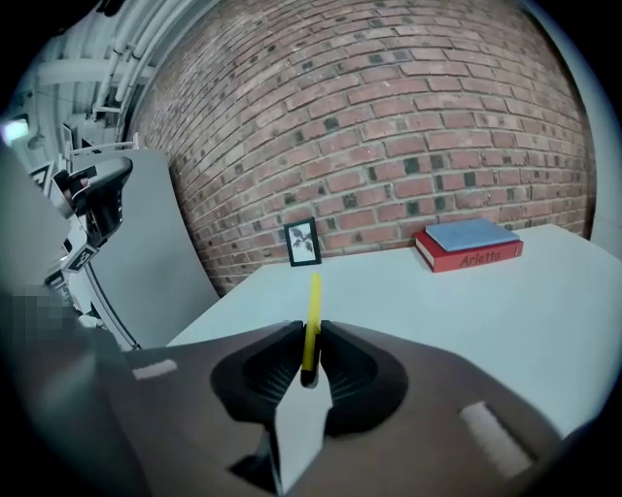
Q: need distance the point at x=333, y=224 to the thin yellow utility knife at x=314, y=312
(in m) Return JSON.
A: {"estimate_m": 0.375}
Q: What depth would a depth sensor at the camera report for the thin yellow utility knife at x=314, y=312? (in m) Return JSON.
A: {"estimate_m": 0.115}
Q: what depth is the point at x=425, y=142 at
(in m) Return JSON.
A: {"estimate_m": 0.287}
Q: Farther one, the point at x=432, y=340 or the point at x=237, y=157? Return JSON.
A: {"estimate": "point at x=237, y=157"}
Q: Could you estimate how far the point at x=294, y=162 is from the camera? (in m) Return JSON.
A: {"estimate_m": 0.422}
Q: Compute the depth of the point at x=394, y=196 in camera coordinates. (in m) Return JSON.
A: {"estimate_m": 0.372}
